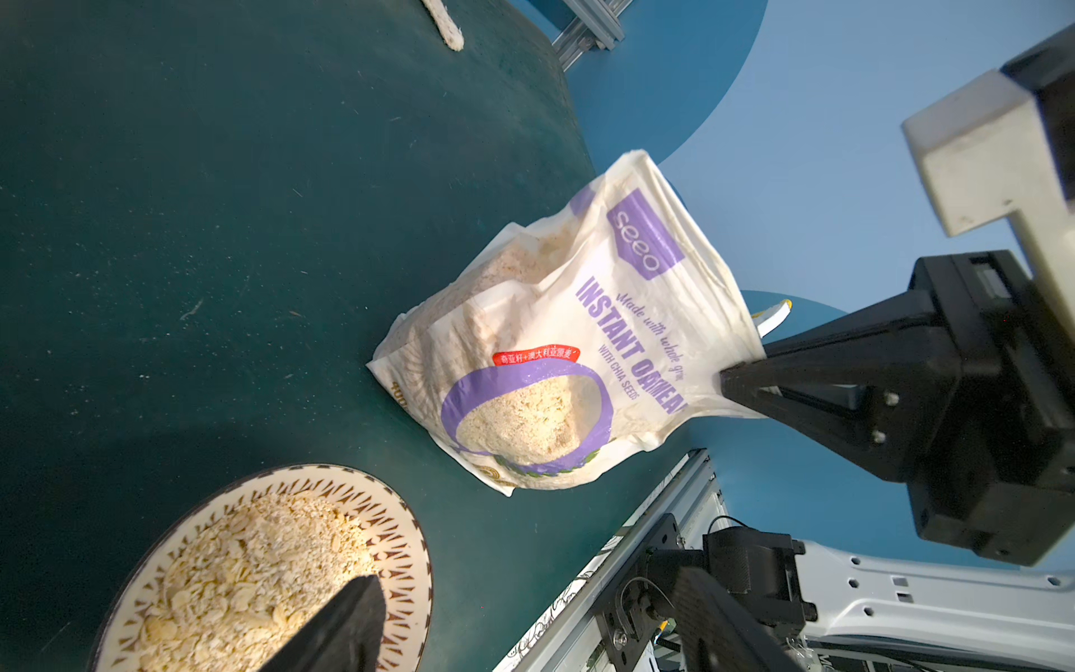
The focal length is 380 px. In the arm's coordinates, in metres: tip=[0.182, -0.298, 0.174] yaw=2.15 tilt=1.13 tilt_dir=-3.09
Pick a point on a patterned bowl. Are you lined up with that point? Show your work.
Patterned bowl: pixel (364, 498)
Where the gripper would land if lowered straight down: (337, 562)
Gap right in the image ≈ 0.003 m
Gap up in the image ≈ 0.025 m
Image right, in the arm's axes = (cos(yaw), sin(yaw)) = (cos(2.15), sin(2.15)) = (-0.547, 0.837)
Image up, in the arm's axes = (-sin(yaw), cos(yaw)) = (-0.837, -0.547)
Move = gap right × image right + gap up × image up = 0.003 × (-0.547, 0.837) + 0.025 × (-0.837, -0.547) = (-0.023, -0.011) m
New position = tip + move = (0.182, -0.298) + (-0.023, -0.011) = (0.159, -0.309) m
Distance to move = √((-0.023)² + (-0.011)²) = 0.025 m
Lined up (within 0.02 m)? 0.025 ≥ 0.02, so no
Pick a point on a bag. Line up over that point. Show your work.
Bag: pixel (554, 362)
Where the gripper would land if lowered straight down: (337, 562)
Gap right in the image ≈ 0.043 m
Gap up in the image ≈ 0.077 m
Image right, in the arm's axes = (cos(yaw), sin(yaw)) = (cos(2.15), sin(2.15)) = (-0.547, 0.837)
Image up, in the arm's axes = (-sin(yaw), cos(yaw)) = (-0.837, -0.547)
Move = gap right × image right + gap up × image up = 0.043 × (-0.547, 0.837) + 0.077 × (-0.837, -0.547) = (-0.088, -0.006) m
New position = tip + move = (0.182, -0.298) + (-0.088, -0.006) = (0.094, -0.304) m
Distance to move = √((-0.088)² + (-0.006)²) = 0.088 m
Lined up already (within 0.02 m)? 0.088 ≥ 0.02, so no
